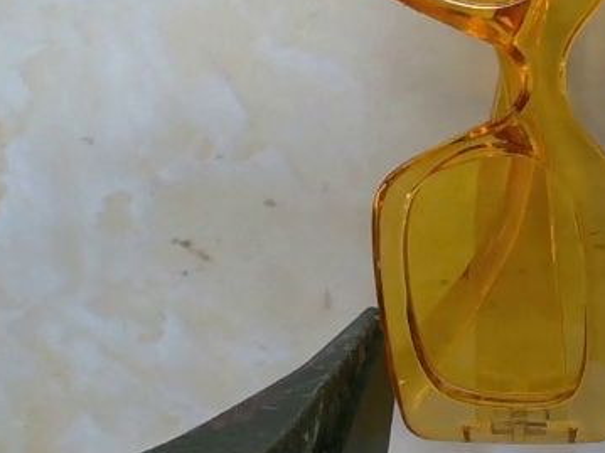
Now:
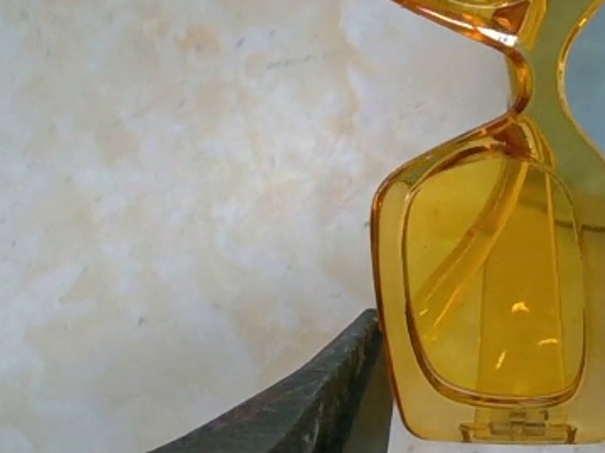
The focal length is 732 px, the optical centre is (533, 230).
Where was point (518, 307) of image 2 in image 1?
moved
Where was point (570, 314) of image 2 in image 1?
moved
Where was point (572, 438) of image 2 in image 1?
moved
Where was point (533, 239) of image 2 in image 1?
moved
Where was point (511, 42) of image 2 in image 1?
moved
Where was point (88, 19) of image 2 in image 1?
out of view
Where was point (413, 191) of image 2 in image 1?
moved
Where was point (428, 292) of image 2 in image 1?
moved
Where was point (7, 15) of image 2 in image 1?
out of view
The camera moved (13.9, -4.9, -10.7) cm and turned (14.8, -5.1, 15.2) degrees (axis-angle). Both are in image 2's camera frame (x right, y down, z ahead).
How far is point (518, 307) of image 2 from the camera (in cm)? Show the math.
In image 1: it moved, so can't triangulate
Estimated depth: about 13.1 cm
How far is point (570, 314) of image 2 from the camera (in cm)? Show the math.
In image 1: it moved, so can't triangulate
Estimated depth: about 13.2 cm
